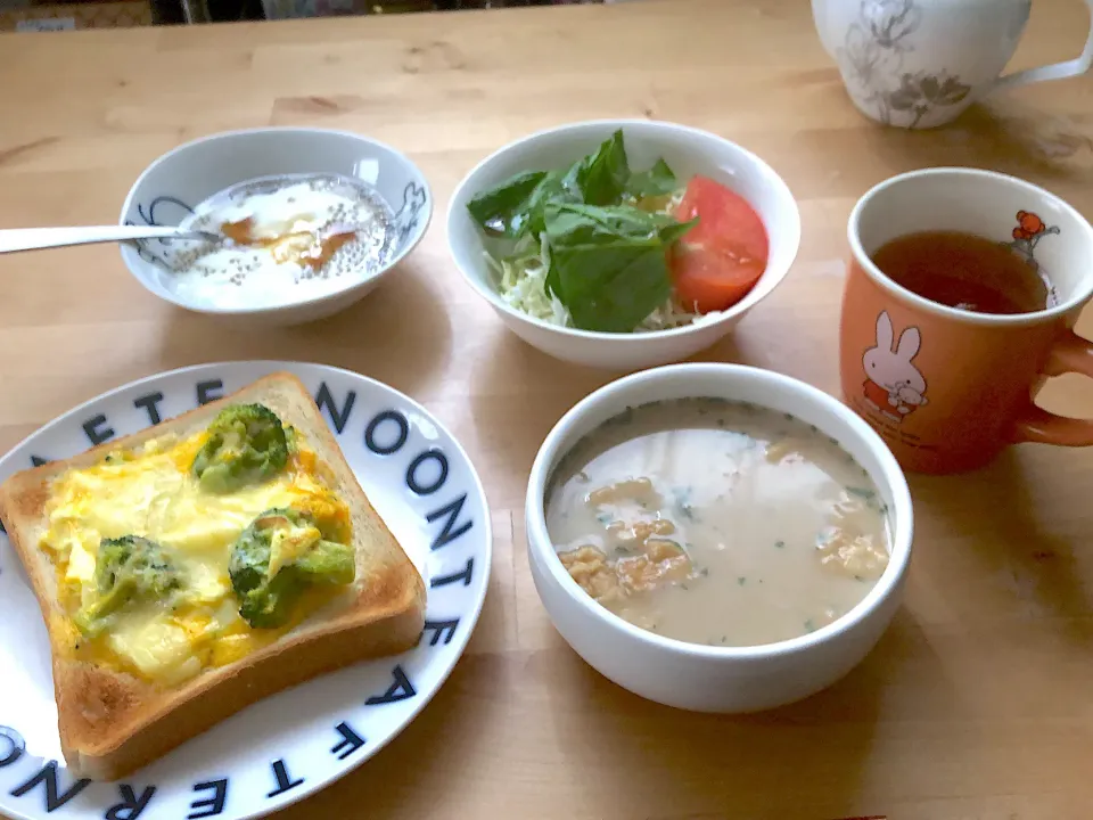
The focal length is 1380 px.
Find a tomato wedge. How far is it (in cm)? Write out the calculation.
Pixel: (716, 247)
Edges: (713, 310), (721, 185)
Span in pixels = √((721 - 713)² + (310 - 185)²) = 125 px
Actual span ≈ 5.2 cm
Depth = focal length × actual span / span in pixels = 1380 × 5.2 / 125 = 57.4 cm
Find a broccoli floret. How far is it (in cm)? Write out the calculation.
Pixel: (288, 574)
Edges: (236, 595), (335, 541)
Span in pixels = √((335 - 236)² + (595 - 541)²) = 113 px
Actual span ≈ 3.8 cm
Depth = focal length × actual span / span in pixels = 1380 × 3.8 / 113 = 46.4 cm
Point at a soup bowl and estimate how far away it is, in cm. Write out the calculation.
Pixel: (716, 662)
Edges: (692, 365), (740, 710)
Span in pixels = √((740 - 692)² + (710 - 365)²) = 348 px
Actual span ≈ 10.6 cm
Depth = focal length × actual span / span in pixels = 1380 × 10.6 / 348 = 42.0 cm
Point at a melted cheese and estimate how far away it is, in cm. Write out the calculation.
Pixel: (186, 543)
Edges: (60, 591), (340, 500)
Span in pixels = √((340 - 60)² + (591 - 500)²) = 294 px
Actual span ≈ 10.2 cm
Depth = focal length × actual span / span in pixels = 1380 × 10.2 / 294 = 47.9 cm
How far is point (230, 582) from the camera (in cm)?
46.4
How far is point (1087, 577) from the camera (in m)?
0.49
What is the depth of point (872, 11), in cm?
65.1
